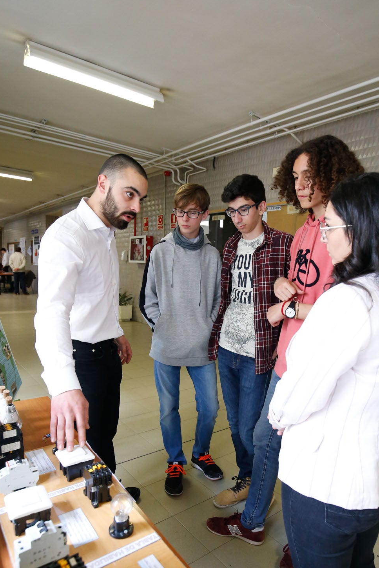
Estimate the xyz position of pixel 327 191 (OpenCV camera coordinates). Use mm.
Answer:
(552, -363, 1489)

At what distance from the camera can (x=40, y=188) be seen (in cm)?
1021

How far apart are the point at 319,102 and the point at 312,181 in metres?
3.41

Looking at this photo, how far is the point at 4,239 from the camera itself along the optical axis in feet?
61.4

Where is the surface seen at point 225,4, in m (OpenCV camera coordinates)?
(0.26, -1.97, 2.80)

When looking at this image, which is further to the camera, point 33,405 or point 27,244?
point 27,244

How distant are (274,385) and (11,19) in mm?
3527

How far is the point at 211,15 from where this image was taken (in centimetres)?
294

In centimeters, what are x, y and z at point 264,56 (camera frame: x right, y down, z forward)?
(68, -201, 346)

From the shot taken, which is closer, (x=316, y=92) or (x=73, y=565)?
(x=73, y=565)

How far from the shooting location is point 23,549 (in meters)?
0.66

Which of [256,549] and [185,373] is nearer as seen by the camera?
[256,549]

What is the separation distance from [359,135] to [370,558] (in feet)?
14.2

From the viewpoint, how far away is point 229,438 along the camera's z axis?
2842 millimetres

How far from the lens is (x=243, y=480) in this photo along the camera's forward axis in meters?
2.03

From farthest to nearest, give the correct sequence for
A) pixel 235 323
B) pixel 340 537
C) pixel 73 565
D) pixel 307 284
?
pixel 235 323 > pixel 307 284 > pixel 340 537 > pixel 73 565

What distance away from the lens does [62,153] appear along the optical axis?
6.96m

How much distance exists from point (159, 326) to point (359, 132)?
3589 millimetres

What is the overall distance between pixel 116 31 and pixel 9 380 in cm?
302

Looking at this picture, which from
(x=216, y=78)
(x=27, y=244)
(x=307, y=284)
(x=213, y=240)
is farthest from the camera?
(x=27, y=244)

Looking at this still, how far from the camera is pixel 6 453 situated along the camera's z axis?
106 cm

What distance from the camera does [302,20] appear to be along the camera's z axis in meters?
2.94

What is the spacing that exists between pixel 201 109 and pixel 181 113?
0.30m
